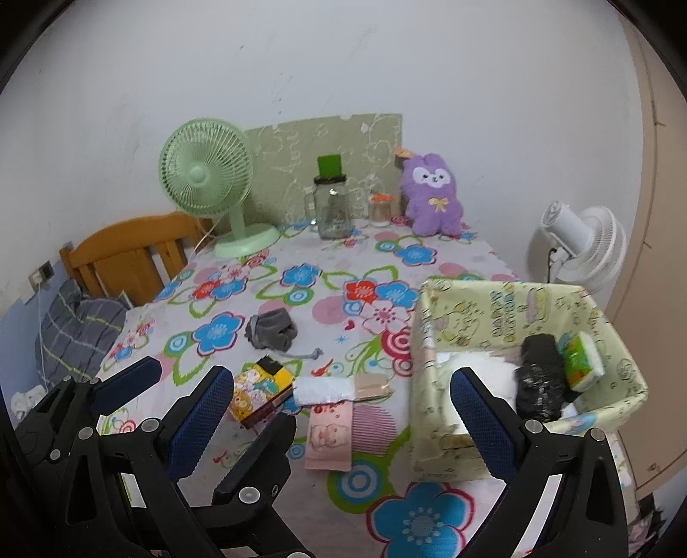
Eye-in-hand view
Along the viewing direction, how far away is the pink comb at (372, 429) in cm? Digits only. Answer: 22.3
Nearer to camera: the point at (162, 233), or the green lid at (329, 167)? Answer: green lid at (329, 167)
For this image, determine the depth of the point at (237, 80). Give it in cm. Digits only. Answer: 48.5
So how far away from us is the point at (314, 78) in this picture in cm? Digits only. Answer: 49.4
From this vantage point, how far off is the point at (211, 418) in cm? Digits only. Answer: 8.7
